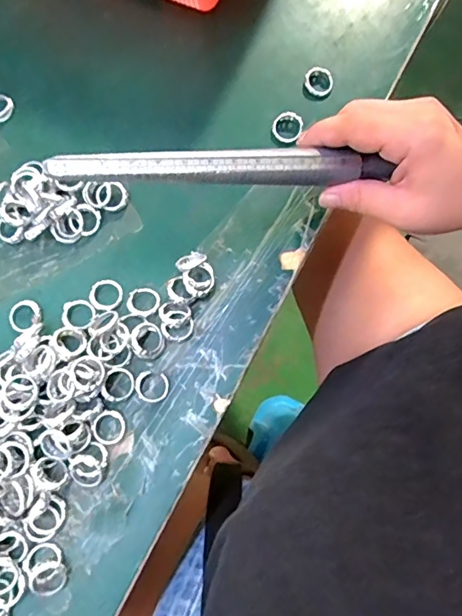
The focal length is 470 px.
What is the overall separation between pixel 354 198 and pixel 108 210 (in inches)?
6.71

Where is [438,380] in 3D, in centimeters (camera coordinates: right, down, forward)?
(9.6, 3.4, 21.9)

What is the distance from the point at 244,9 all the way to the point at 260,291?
0.226 meters

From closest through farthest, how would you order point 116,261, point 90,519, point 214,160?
point 214,160
point 90,519
point 116,261

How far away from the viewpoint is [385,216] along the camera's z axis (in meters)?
0.285

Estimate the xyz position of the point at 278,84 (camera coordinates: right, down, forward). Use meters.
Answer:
(0.036, -0.169, 0.358)

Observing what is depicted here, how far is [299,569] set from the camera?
0.579ft

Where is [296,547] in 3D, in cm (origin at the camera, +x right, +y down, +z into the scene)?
(2.6, 9.3, 18.4)

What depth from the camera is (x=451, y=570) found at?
155 mm

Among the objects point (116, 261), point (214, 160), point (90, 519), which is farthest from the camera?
point (116, 261)

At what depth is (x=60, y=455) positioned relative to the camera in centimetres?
29.5

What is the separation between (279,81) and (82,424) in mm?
284

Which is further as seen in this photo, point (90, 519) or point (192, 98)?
point (192, 98)

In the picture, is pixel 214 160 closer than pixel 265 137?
Yes

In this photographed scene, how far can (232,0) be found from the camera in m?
0.373

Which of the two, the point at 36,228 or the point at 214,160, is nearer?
the point at 214,160

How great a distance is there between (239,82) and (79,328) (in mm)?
218

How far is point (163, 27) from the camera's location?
373 mm

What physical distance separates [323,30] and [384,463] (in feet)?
1.064

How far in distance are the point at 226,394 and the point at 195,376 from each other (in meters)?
0.024

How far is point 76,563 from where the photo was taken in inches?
11.41

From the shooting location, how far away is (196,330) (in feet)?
1.049

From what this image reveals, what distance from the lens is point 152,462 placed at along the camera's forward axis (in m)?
0.303
